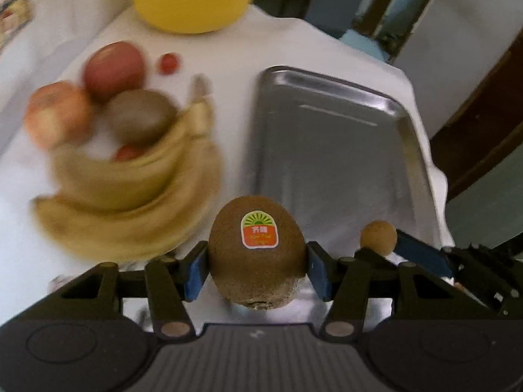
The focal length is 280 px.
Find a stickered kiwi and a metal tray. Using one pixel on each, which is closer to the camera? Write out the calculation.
Stickered kiwi: at (257, 250), depth ≈ 12.4 cm
Metal tray: at (335, 153), depth ≈ 28.1 cm
Depths: 12.4 < 28.1
Closer to the camera: stickered kiwi
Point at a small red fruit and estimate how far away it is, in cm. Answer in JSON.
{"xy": [169, 63], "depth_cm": 27.7}
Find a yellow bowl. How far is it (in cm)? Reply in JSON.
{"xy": [195, 8], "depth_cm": 27.0}
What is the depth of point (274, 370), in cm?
4.6
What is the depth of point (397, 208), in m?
0.260
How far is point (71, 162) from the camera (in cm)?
14.5
